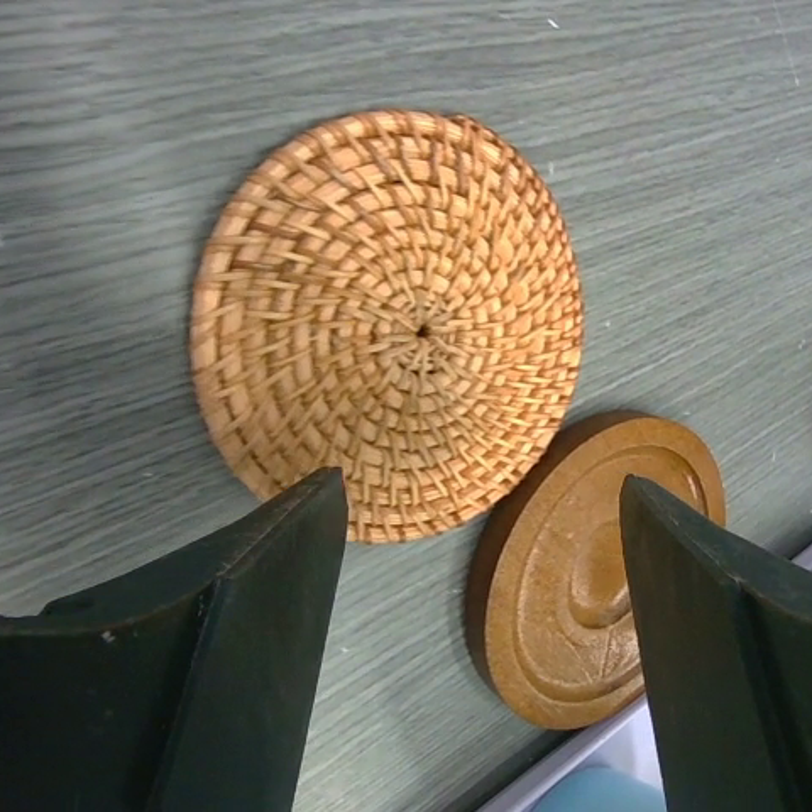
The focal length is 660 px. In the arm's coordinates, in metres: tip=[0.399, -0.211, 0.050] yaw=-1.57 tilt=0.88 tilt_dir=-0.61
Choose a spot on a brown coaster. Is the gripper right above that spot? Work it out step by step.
Brown coaster: at (552, 638)
Spot straight below the gripper: (422, 457)
Offset right in the picture ≈ 0.047 m
Offset up in the picture ≈ -0.067 m
Picture right, in the arm's axes = (cos(yaw), sin(yaw)) = (cos(-1.57), sin(-1.57)) = (0.001, -1.000)
Picture up, in the arm's axes = (-sin(yaw), cos(yaw)) = (1.000, 0.001)
Move = offset right * picture right + offset up * picture up = 0.047 * (0.001, -1.000) + (-0.067) * (1.000, 0.001) = (-0.067, -0.047) m
Goal = tip + move = (0.399, -0.211) + (-0.067, -0.047) = (0.332, -0.258) m
Length of the move = sqrt((-0.067)^2 + (-0.047)^2) = 0.082 m
Lined up (within 0.02 m)? 0.082 >= 0.02, so no
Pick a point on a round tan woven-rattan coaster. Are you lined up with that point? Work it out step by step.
Round tan woven-rattan coaster: at (386, 329)
Spot straight below the gripper: (422, 457)
Offset right in the picture ≈ -0.010 m
Offset up in the picture ≈ 0.033 m
Picture right, in the arm's axes = (cos(yaw), sin(yaw)) = (cos(-1.57), sin(-1.57)) = (0.001, -1.000)
Picture up, in the arm's axes = (-sin(yaw), cos(yaw)) = (1.000, 0.001)
Move = offset right * picture right + offset up * picture up = -0.010 * (0.001, -1.000) + 0.033 * (1.000, 0.001) = (0.033, 0.010) m
Goal = tip + move = (0.399, -0.211) + (0.033, 0.010) = (0.432, -0.201) m
Length of the move = sqrt(0.033^2 + 0.010^2) = 0.034 m
Lined up (within 0.02 m)? 0.034 >= 0.02, so no
